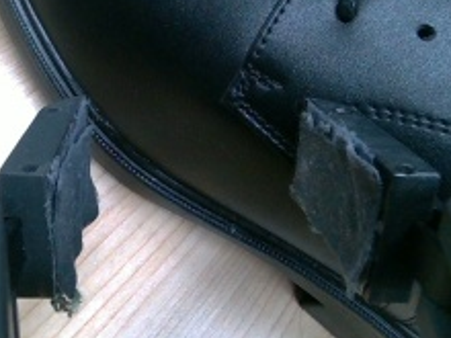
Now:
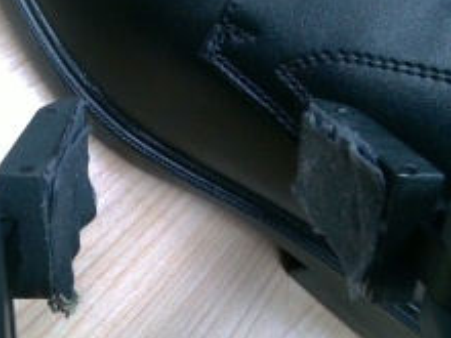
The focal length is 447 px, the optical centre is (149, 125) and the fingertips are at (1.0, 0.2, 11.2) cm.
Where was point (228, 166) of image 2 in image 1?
[246, 208]
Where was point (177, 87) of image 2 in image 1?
[194, 129]
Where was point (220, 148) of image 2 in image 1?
[238, 191]
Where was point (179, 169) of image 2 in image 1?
[193, 206]
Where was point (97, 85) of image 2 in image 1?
[109, 119]
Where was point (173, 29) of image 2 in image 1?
[191, 71]
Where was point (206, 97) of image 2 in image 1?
[225, 141]
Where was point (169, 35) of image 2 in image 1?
[187, 77]
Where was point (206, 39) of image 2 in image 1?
[228, 85]
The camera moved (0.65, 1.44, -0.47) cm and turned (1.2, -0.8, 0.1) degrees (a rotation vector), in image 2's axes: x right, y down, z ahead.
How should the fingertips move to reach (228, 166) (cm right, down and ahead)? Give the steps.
Same point in image 1: (246, 208)
Lens distortion: small
Without the rotation = (246, 208) rotated by (-1.2, 0.8, -0.1) degrees = (253, 218)
Disparity in y = 218 - 166 = 52 px
Pixels from centre = 218 - 125 = 93 px
Depth = (focal length * move down - pixels from centre * move ahead) / disparity = (447 * 1.44 - 93 * (-0.47)) / 52 = (643.68 - (-43.71)) / 52 = 687.39 / 52 = 13.2 cm
Right of the camera = (x - centre x) * depth / focal length = (228 - 149) * 13.2 / 447 = 2.3 cm
Down from the camera = (y - centre y) * depth / focal length = (166 - 125) * 13.2 / 447 = 1.2 cm
From the fingertips = (right, down, depth) - fingertips = (2.3, 1.2, 13.2) - (1.0, 0.2, 11.2) = (1.3, 1.0, 2.0) cm
Would closing now pinch that exact spot? no
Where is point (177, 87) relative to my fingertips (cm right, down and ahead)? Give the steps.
Same point in image 1: (194, 129)
Lens distortion: small
Without the rotation = (194, 129) rotated by (-1.2, 0.8, -0.1) degrees = (200, 138)
Disparity in y = 138 - 87 = 51 px
Pixels from centre = 138 - 125 = 13 px
Depth = (focal length * move down - pixels from centre * move ahead) / disparity = (447 * 1.44 - 13 * (-0.47)) / 51 = (643.68 - (-6.11)) / 51 = 649.79 / 51 = 12.7 cm
Right of the camera = (x - centre x) * depth / focal length = (177 - 149) * 12.7 / 447 = 0.8 cm
Down from the camera = (y - centre y) * depth / focal length = (87 - 125) * 12.7 / 447 = -1.1 cm
From the fingertips = (right, down, depth) - fingertips = (0.8, -1.1, 12.7) - (1.0, 0.2, 11.2) = (-0.2, -1.3, 1.5) cm
Would closing now pinch that exact spot? no
